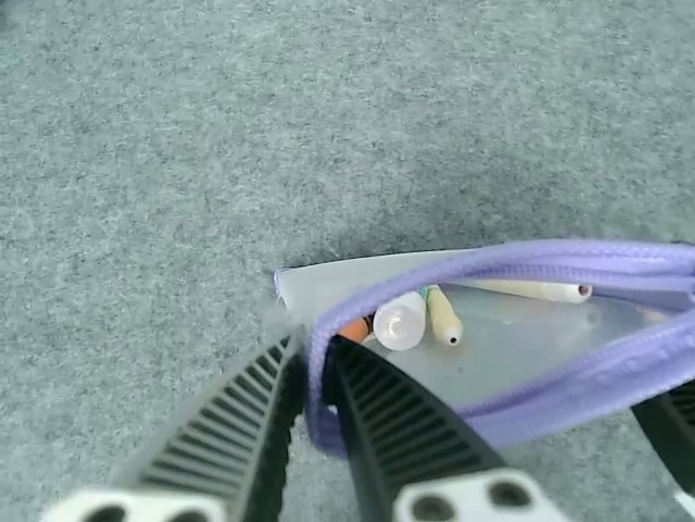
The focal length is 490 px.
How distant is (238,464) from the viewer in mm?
84

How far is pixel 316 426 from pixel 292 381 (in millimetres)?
15

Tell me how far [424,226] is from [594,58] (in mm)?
190

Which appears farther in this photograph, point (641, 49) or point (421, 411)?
point (641, 49)

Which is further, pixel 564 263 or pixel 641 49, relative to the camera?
pixel 641 49

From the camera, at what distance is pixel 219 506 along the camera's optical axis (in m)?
0.072

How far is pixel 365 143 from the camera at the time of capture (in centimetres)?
34.5

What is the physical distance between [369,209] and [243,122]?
0.356 feet

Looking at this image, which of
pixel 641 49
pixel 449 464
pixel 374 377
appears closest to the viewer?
pixel 449 464

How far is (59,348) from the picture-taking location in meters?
0.303

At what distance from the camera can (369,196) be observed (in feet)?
1.100

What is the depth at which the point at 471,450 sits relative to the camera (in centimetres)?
8.4

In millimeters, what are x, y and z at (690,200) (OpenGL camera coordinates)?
(241, 43, -343)

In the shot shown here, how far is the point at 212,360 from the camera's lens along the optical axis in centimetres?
30.4

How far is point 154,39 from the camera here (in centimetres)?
35.9

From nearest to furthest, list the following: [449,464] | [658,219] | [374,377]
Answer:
[449,464], [374,377], [658,219]

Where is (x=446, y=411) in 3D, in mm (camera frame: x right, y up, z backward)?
(20, -29, -95)

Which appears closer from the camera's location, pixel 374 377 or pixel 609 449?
pixel 374 377

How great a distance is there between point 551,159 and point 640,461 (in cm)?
20.2

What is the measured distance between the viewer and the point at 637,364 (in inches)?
4.51

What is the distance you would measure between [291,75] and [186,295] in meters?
0.173

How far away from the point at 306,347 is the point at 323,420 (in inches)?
0.72

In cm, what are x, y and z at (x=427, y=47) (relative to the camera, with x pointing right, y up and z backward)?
(6.1, 16.0, -36.7)
